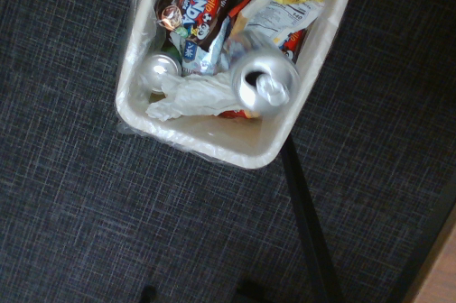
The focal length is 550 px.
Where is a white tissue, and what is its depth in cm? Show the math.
Pixel: (195, 95)
Edge pixels: (190, 75), (194, 114)
Apparent size = √((194 − 190)² + (114 − 75)²) = 39 px
True size ≈ 5.3 cm
Distance from the camera = focal length × true size ÷ apparent size = 550 × 5.3 ÷ 39 = 74.7 cm
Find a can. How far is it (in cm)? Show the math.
Pixel: (159, 65)
Edge pixels: (145, 84), (172, 56)
Apparent size = √((172 − 145)² + (84 − 56)²) = 39 px
True size ≈ 5.3 cm
Distance from the camera = focal length × true size ÷ apparent size = 550 × 5.3 ÷ 39 = 74.7 cm
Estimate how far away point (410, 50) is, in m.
1.096
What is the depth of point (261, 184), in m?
1.163
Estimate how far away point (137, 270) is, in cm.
123.1
